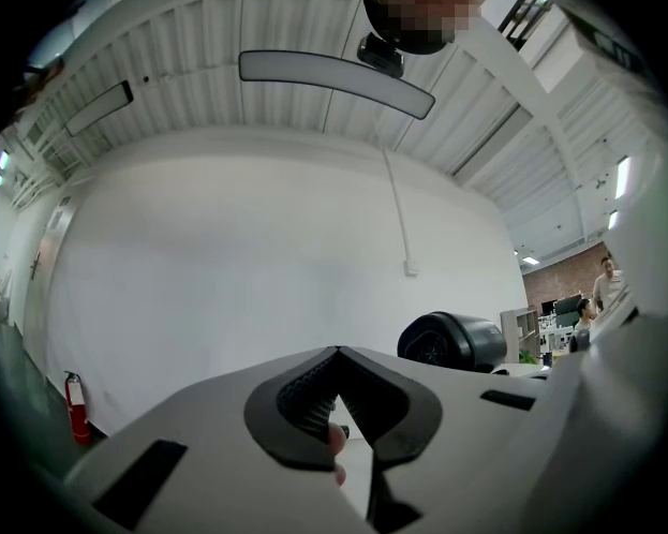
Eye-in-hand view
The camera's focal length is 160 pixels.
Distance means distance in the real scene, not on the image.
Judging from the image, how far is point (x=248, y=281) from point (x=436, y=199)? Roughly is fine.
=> ~60 in
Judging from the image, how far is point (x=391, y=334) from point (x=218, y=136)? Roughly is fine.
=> ~74 in
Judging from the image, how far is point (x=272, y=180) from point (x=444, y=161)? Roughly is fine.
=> ~67 in
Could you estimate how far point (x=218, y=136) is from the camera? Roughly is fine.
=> 37 in from the camera.
